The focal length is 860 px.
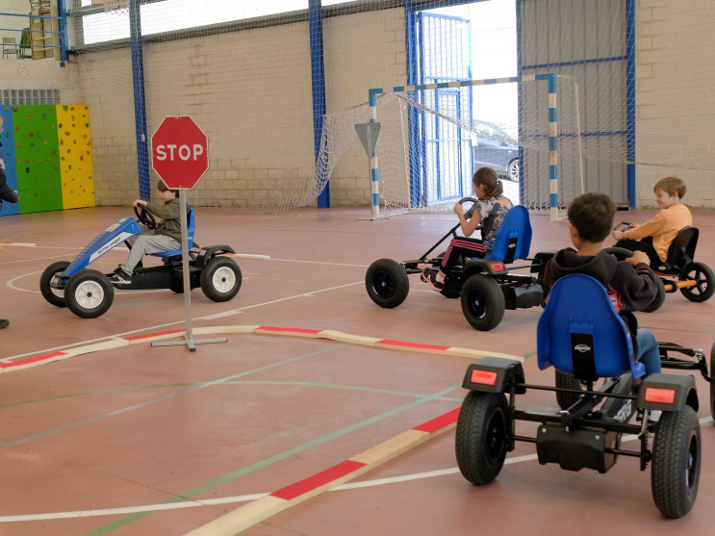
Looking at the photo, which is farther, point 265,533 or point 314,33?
point 314,33

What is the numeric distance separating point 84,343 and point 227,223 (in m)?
8.98

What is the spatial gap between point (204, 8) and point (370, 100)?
6271 millimetres

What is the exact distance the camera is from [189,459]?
3.54 meters

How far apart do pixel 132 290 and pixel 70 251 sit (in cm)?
393

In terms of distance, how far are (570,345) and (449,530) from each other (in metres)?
0.80

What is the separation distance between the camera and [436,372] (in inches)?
188

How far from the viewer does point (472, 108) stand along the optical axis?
16603 millimetres

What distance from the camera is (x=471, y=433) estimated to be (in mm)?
3025

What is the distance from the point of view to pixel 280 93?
1751 centimetres

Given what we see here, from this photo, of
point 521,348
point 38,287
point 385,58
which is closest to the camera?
point 521,348

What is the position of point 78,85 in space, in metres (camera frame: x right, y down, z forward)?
(-6.69, -4.38, 20.48)

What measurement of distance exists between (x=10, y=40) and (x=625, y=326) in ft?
65.8

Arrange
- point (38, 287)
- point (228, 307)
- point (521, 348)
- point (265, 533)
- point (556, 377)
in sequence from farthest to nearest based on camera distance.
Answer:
1. point (38, 287)
2. point (228, 307)
3. point (521, 348)
4. point (556, 377)
5. point (265, 533)

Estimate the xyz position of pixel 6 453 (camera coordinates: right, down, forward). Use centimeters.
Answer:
(-152, 80, 368)

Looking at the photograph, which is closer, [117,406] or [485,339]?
[117,406]

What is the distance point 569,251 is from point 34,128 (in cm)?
1791

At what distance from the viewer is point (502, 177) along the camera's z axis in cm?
1708

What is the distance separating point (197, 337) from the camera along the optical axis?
5.88m

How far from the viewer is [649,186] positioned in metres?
14.0

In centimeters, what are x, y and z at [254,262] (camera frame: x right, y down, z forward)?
(-115, -6, 955)

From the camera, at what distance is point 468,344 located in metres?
5.42

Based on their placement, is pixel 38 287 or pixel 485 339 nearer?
pixel 485 339
